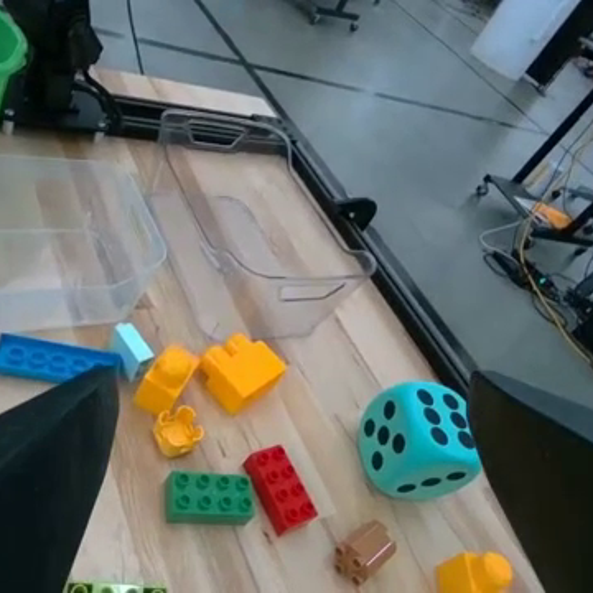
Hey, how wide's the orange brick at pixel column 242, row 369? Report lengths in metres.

~0.069 metres

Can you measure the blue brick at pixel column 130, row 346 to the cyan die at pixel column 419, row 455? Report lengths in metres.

~0.257 metres

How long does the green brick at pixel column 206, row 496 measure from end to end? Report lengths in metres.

~0.065 metres

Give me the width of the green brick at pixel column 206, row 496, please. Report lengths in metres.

~0.035 metres

